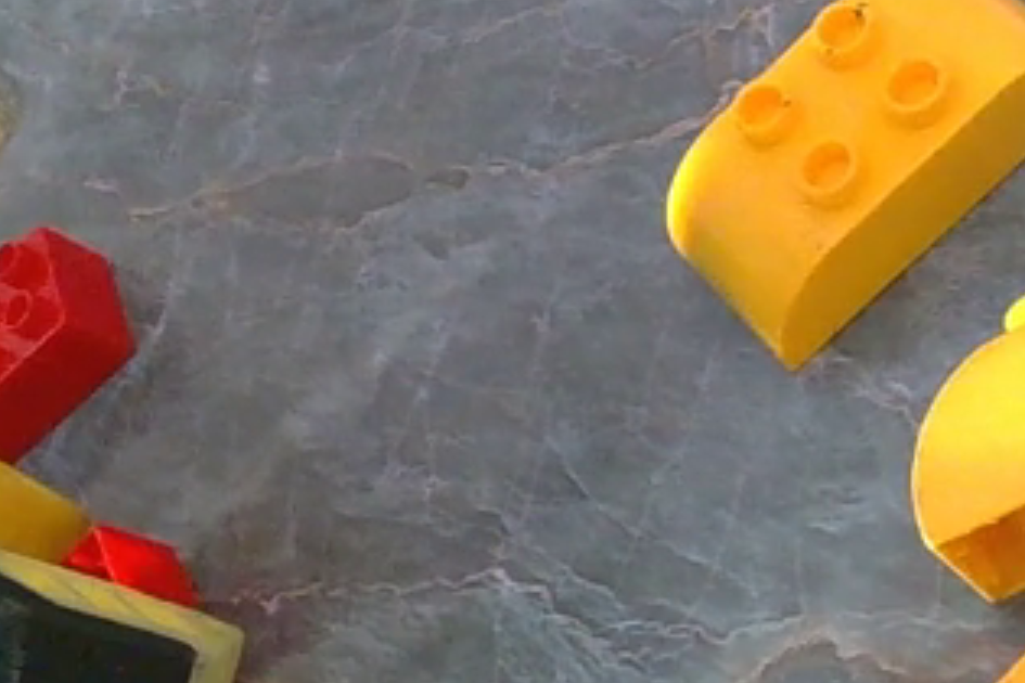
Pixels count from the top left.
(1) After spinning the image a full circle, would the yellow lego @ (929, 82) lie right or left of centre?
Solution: right
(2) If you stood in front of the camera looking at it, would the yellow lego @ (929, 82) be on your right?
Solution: no
